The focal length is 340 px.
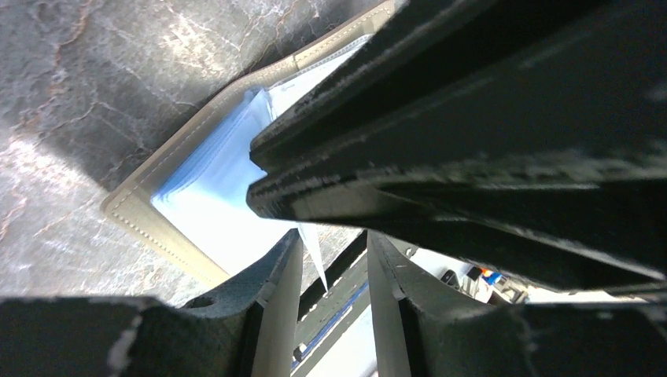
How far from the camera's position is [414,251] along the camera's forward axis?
43.3 centimetres

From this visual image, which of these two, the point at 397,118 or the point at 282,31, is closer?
the point at 397,118

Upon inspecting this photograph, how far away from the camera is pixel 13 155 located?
10.9cm

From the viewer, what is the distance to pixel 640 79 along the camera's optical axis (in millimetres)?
30

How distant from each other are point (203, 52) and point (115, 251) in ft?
0.318

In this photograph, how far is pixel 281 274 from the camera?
3.52 inches

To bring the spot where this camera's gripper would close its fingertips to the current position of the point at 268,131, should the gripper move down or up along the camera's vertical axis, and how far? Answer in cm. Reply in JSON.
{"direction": "up", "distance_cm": 3.2}

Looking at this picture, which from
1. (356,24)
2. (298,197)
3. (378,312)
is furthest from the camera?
(356,24)

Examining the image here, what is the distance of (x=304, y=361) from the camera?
1.220ft

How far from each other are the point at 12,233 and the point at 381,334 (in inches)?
5.27

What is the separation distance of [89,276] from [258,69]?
0.119 metres

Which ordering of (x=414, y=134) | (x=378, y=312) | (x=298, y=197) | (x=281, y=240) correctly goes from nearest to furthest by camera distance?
(x=414, y=134), (x=298, y=197), (x=378, y=312), (x=281, y=240)

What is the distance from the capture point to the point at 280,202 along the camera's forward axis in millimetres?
71

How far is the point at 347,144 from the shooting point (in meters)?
0.058

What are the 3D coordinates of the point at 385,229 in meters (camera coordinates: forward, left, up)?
(0.080, -0.011, -0.009)

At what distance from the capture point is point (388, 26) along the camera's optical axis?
0.185 ft

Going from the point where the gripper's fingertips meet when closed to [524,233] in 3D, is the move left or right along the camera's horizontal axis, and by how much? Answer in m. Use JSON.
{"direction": "right", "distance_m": 0.035}

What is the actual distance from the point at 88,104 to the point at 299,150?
9.0cm

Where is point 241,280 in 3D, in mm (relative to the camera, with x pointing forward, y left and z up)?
(87, 25, -23)

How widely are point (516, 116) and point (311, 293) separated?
29.5cm

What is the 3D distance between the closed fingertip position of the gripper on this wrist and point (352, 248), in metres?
0.177

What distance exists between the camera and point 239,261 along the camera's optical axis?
8.14 inches

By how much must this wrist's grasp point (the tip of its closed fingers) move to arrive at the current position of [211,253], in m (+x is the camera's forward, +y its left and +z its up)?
(0.039, 0.069, -0.017)

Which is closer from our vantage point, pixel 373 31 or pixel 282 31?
pixel 282 31

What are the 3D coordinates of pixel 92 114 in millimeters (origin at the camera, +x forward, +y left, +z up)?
(118, 87, 27)

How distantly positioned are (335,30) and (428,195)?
0.452 feet

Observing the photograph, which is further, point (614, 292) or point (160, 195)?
point (160, 195)
